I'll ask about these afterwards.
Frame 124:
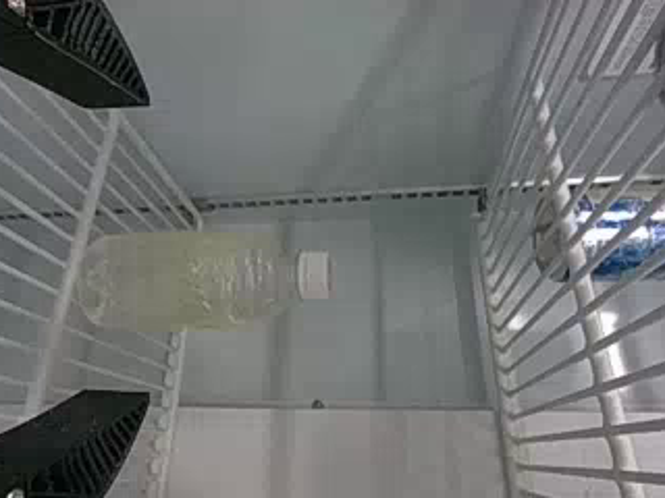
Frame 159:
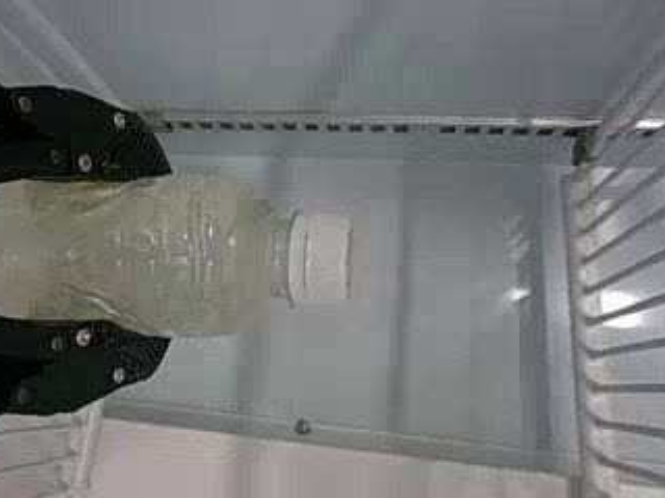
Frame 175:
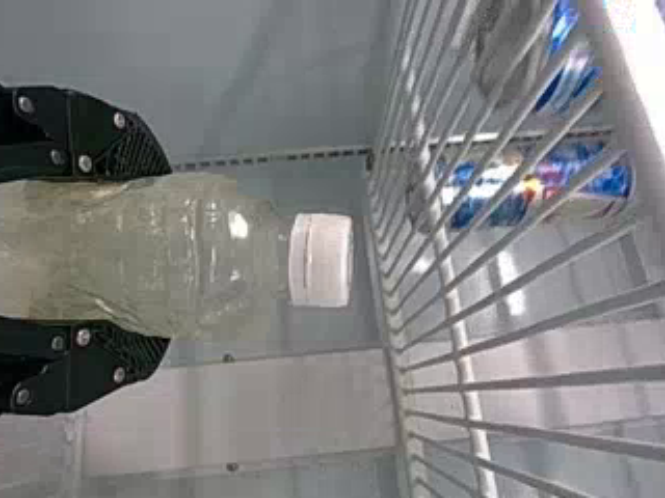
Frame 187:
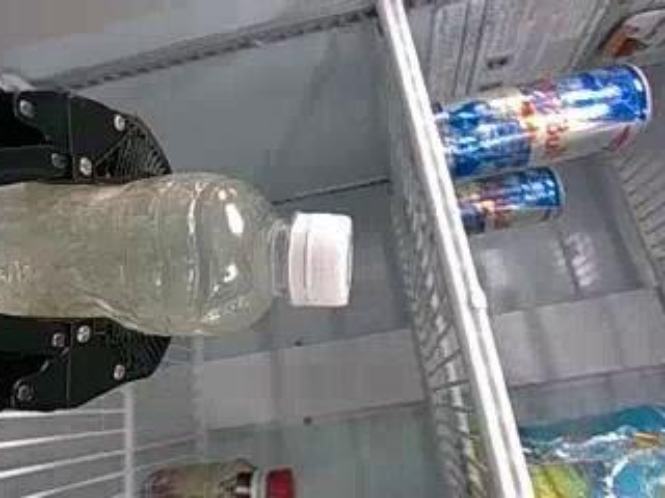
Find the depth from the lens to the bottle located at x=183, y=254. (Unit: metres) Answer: 0.129 meters.
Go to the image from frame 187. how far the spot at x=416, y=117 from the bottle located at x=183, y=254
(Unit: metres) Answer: 0.168 meters.
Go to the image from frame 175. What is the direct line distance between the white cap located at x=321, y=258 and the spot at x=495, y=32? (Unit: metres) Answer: 0.107 meters.
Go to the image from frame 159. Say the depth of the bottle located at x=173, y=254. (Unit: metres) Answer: 0.132 meters.
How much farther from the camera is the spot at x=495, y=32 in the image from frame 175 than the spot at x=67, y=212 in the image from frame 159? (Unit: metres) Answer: 0.032 meters.
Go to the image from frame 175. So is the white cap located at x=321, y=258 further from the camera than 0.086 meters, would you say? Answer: Yes.
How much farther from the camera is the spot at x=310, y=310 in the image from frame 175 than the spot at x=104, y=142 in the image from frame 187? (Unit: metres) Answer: 0.299 meters.
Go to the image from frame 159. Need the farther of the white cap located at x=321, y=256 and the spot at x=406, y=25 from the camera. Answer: The spot at x=406, y=25.
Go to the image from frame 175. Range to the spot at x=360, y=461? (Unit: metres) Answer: 0.404 meters.
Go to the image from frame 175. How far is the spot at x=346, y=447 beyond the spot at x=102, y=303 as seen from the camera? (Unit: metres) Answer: 0.251 meters.
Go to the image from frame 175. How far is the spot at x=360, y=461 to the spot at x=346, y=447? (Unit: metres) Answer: 0.032 meters.
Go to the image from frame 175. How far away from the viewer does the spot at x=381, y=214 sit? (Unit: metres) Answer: 0.421 meters.
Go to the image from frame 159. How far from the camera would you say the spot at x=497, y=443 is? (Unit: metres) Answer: 0.261 meters.
